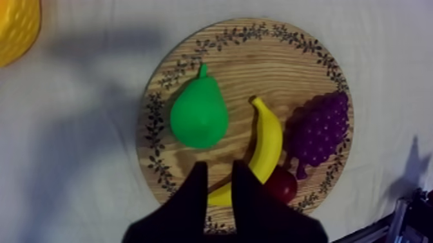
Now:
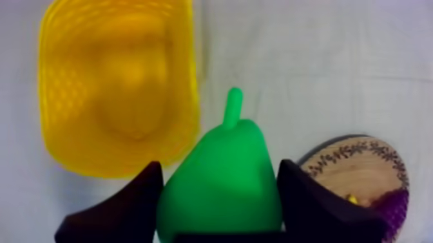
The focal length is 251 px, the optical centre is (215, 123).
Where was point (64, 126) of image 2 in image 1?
out of view
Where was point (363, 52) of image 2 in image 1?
out of view
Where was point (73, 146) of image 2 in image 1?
out of view
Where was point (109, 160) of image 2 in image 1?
out of view
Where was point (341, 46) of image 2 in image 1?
out of view
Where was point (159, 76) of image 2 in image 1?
out of view
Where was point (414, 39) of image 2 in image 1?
out of view
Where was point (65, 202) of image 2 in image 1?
out of view
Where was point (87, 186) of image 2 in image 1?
out of view
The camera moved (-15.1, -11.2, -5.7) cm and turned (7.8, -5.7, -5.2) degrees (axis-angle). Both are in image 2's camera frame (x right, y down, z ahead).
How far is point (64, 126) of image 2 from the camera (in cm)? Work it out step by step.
Same point in image 1: out of view, so can't triangulate
Depth ≈ 27.3 cm
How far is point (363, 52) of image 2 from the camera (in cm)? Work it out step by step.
Same point in image 1: out of view, so can't triangulate
Depth ≈ 37.3 cm
